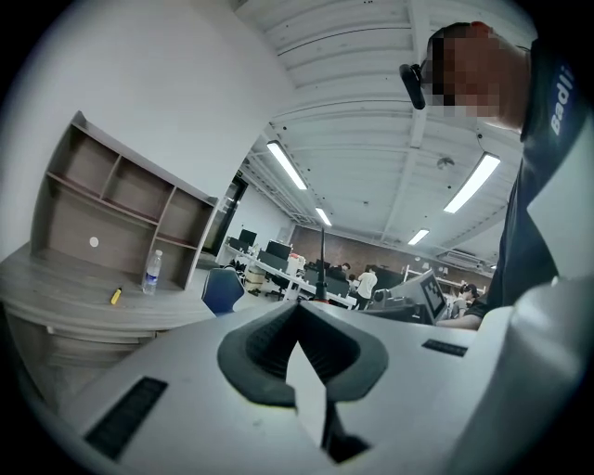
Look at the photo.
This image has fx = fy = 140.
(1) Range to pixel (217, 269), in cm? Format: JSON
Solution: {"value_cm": 109.8}
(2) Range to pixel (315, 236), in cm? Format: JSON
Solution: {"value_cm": 452.6}
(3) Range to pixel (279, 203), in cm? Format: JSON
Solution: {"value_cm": 425.4}
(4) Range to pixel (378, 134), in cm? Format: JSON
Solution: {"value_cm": 143.4}
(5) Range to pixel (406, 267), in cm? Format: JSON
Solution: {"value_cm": 368.1}
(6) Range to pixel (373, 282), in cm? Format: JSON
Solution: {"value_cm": 327.5}
